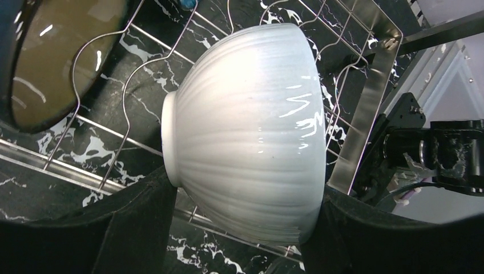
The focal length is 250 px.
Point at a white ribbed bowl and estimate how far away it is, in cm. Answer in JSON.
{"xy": [244, 140], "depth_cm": 8.8}
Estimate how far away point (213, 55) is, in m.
0.105
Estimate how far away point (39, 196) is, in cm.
20.8
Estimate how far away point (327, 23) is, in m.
0.340
